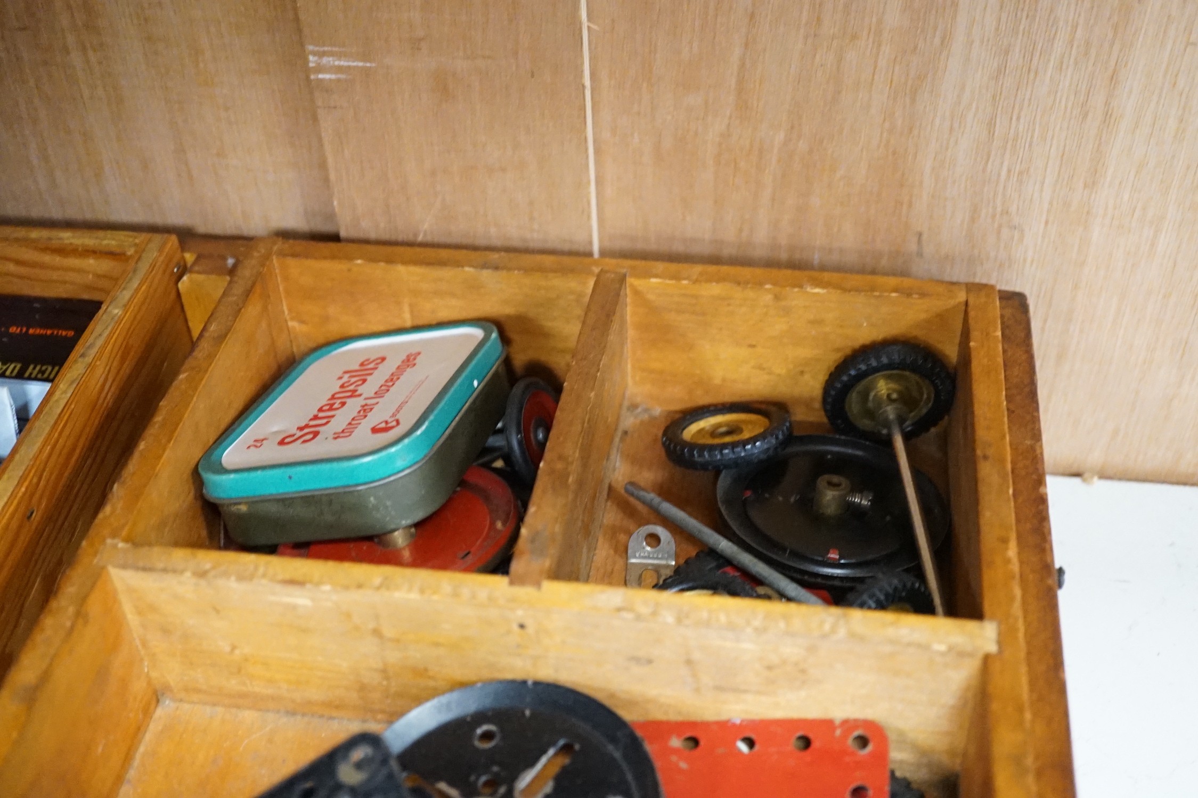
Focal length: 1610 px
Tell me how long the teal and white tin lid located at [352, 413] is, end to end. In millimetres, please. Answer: 87 millimetres
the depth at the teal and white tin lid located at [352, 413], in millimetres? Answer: 425 millimetres
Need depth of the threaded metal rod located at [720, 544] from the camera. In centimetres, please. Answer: 41.6 centimetres
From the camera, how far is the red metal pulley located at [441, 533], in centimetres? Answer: 42.9 centimetres
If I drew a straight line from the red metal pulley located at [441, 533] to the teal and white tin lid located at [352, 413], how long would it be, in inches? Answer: 1.6 inches
